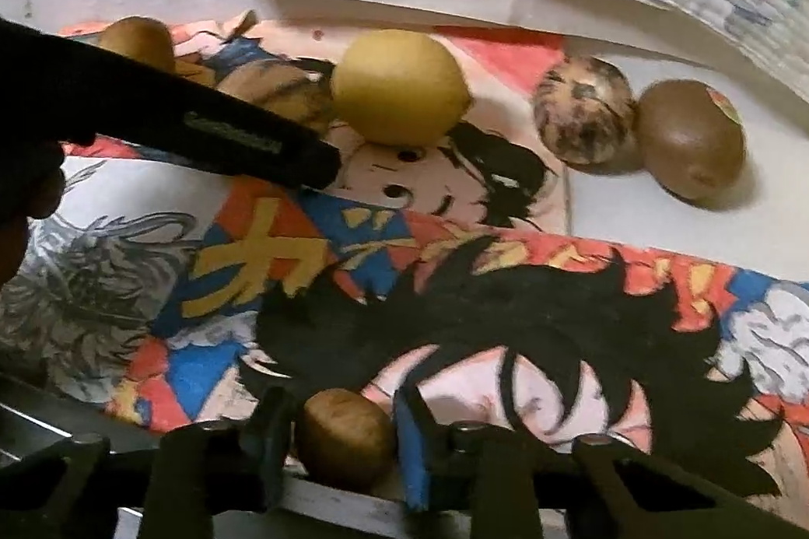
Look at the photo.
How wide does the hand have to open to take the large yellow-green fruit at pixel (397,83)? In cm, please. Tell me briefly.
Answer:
Roughly 6.0 cm.
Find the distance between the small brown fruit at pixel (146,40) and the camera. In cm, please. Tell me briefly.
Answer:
Around 28.5 cm.
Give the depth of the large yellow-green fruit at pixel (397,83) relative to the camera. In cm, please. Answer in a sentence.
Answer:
I'd say 24.4 cm.
